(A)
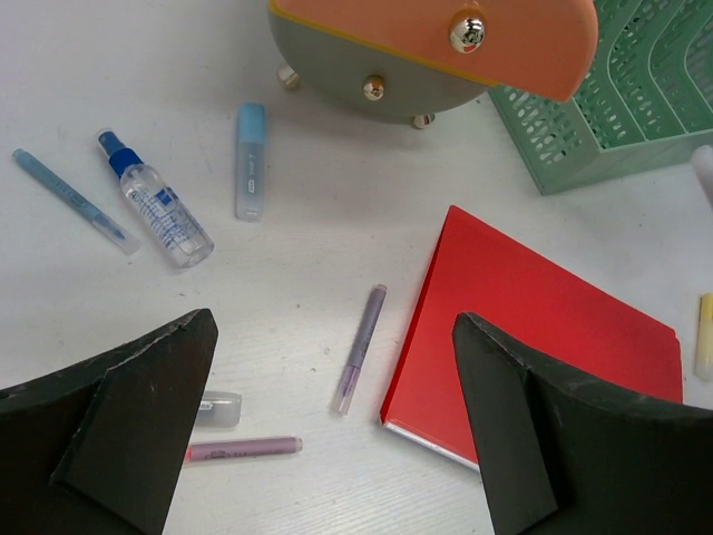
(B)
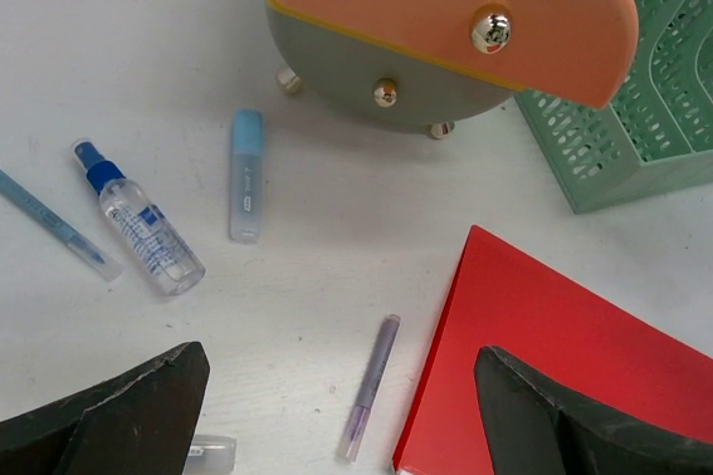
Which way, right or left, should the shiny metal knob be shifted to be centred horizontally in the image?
left

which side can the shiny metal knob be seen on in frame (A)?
right

